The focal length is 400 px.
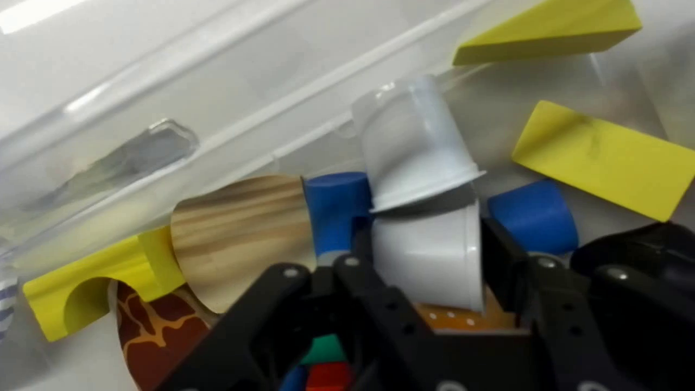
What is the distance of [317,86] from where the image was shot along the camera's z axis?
19.2 cm

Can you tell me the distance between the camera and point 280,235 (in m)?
0.193

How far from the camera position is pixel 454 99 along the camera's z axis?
0.185 m

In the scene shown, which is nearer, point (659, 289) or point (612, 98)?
point (659, 289)

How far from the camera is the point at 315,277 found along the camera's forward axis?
12.5 cm

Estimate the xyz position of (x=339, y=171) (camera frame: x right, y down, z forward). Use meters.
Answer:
(-0.006, -0.013, 0.196)

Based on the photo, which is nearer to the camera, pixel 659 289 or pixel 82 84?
pixel 659 289

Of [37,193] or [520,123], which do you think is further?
[37,193]

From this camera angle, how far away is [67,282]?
7.10 inches

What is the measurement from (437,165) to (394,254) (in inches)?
1.50

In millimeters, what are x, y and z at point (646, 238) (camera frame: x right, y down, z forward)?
(116, 16, 156)

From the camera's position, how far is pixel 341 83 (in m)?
0.191

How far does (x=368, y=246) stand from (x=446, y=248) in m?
0.030

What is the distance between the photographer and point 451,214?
15.4 centimetres

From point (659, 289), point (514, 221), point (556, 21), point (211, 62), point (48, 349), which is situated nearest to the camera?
point (659, 289)

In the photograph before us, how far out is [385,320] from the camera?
0.090 metres

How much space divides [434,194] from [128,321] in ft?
0.548

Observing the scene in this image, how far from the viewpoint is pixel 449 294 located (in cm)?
14.9

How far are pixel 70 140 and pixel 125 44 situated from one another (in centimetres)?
5.8

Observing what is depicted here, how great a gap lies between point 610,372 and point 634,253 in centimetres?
10.1

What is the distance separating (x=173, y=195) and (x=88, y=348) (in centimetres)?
11.4

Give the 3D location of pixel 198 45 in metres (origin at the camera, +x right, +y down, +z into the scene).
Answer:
(-0.074, -0.074, 0.195)

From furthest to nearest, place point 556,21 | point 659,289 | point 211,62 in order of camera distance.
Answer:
point 211,62, point 556,21, point 659,289
